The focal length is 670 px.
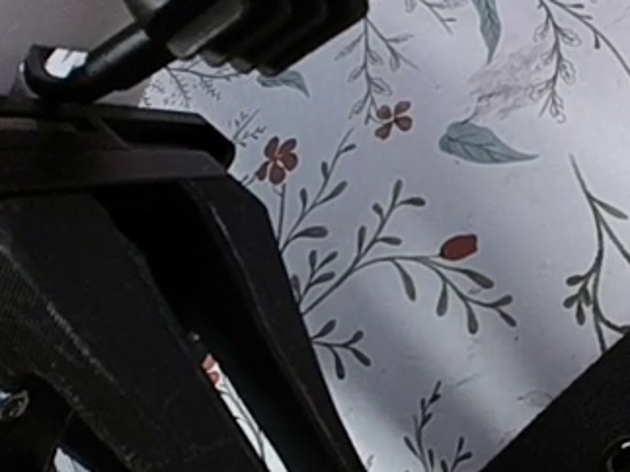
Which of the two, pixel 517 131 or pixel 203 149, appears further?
pixel 517 131

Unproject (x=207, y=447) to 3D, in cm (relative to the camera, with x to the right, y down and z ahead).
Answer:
(-1.4, 2.7, 8.2)

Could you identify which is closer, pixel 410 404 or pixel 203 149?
pixel 203 149

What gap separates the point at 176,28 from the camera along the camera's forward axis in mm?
81

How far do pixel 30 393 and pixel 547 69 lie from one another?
0.17 m

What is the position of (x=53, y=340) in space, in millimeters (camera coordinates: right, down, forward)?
(-33, 12, 78)

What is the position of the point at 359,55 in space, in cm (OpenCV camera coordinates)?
(1.5, -6.5, 23.5)

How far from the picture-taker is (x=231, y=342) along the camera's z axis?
0.10m

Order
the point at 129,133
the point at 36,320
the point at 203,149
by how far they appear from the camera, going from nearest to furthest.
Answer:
the point at 36,320
the point at 129,133
the point at 203,149

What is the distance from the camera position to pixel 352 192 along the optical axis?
21.1 cm

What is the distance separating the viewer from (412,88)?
214mm

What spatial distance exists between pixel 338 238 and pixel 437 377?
5.7 cm

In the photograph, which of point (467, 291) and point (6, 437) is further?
point (467, 291)

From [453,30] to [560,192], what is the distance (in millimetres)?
76

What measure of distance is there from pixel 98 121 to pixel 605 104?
0.441 feet

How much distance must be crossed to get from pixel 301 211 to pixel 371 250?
33 mm

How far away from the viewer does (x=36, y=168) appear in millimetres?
88

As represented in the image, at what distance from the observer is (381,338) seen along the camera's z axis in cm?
18.5

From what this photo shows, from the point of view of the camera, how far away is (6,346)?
80 millimetres

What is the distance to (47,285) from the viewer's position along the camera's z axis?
77 millimetres

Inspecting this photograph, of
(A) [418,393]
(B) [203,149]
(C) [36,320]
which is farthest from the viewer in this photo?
(A) [418,393]

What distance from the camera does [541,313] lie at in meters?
0.16
